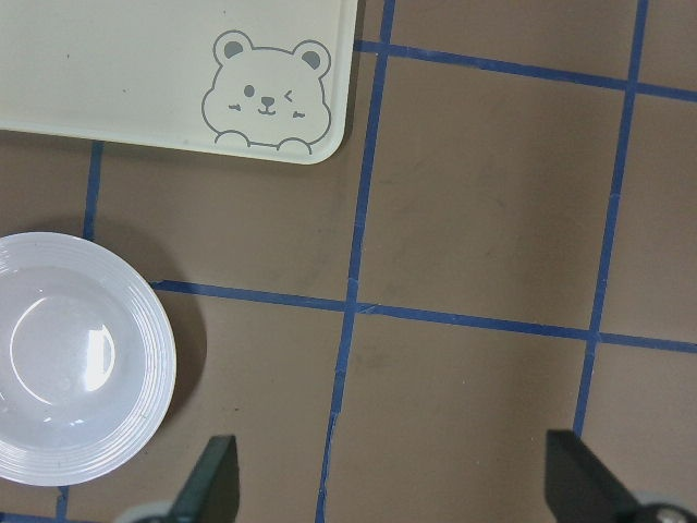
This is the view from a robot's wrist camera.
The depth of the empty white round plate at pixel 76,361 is 0.46 metres.
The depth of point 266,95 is 0.46 metres.
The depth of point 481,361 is 0.49 metres.
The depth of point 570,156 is 0.48 metres.
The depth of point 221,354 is 0.48 metres.
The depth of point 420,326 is 0.48 metres.
